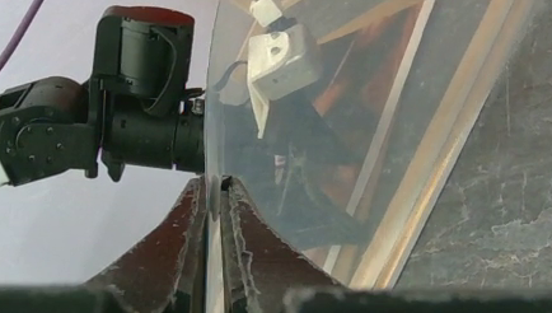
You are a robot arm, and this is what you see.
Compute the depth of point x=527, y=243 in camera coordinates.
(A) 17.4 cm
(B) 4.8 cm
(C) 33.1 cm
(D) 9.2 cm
(C) 33.1 cm
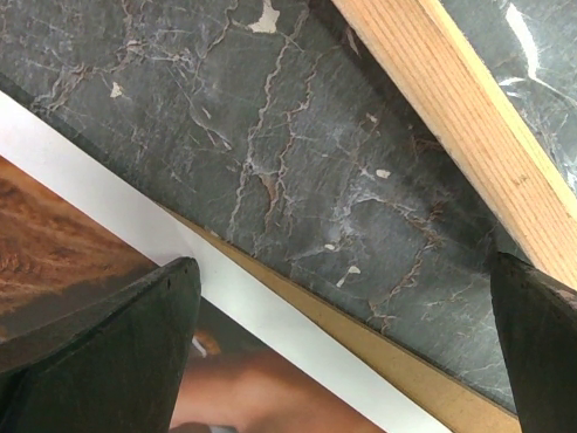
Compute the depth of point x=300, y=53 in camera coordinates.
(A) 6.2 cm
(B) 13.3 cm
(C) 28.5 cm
(B) 13.3 cm
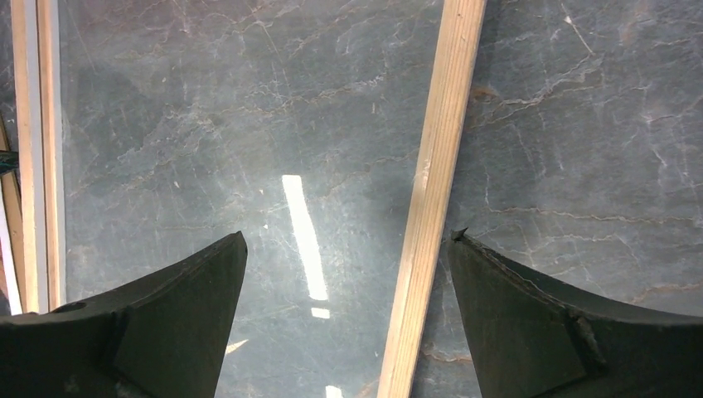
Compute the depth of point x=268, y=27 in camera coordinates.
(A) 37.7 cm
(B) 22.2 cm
(B) 22.2 cm
